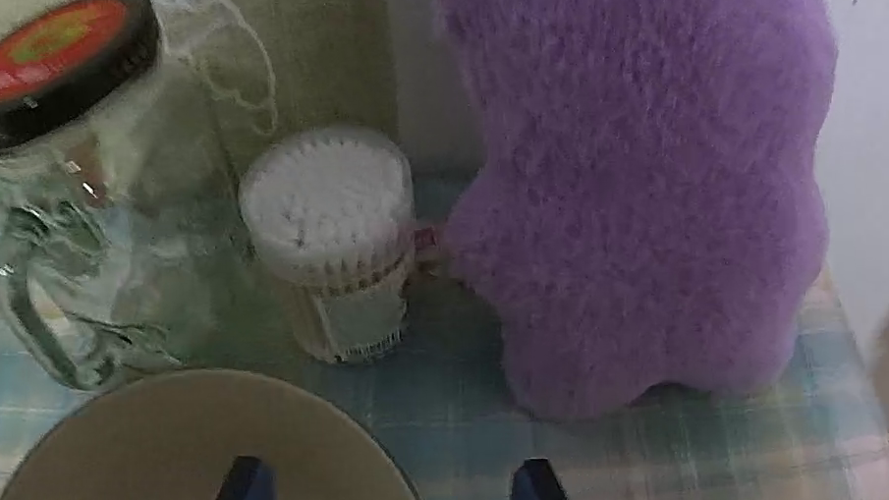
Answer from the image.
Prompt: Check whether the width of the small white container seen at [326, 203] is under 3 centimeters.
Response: No.

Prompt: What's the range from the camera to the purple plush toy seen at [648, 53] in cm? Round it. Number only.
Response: 14

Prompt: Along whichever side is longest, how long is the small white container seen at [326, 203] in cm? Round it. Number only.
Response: 9

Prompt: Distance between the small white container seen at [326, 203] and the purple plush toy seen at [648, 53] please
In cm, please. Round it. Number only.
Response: 11

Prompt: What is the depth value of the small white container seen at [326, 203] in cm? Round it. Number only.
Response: 19

